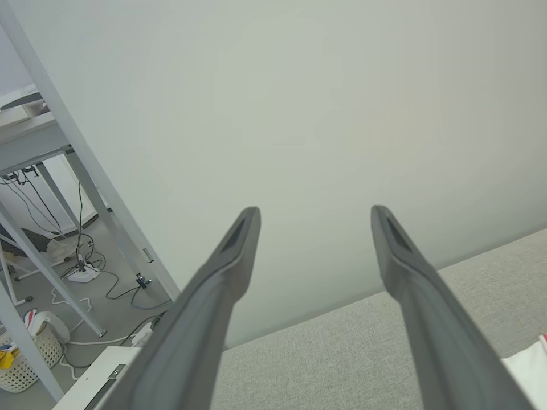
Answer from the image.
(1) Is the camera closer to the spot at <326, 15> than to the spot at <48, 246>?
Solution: yes
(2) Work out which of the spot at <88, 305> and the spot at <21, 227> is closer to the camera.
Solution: the spot at <88, 305>
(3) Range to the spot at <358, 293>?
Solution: approximately 58.9 cm
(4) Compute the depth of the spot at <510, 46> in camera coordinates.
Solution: approximately 38.0 cm
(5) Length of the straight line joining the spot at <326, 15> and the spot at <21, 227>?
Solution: approximately 232.5 cm
